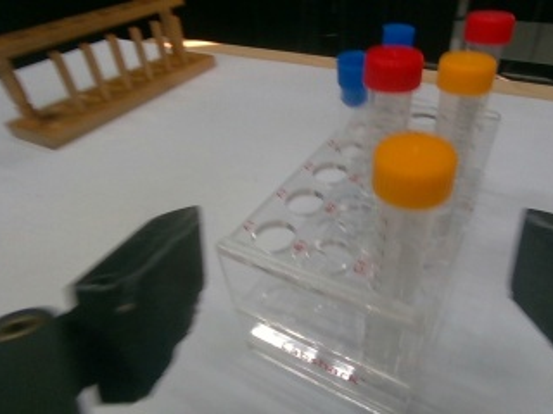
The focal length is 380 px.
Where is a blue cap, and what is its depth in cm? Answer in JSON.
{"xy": [351, 59], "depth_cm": 16.0}
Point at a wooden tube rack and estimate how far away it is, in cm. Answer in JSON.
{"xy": [49, 125], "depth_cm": 35.5}
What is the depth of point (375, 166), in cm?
9.6
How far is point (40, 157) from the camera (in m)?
0.339
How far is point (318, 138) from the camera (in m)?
0.346
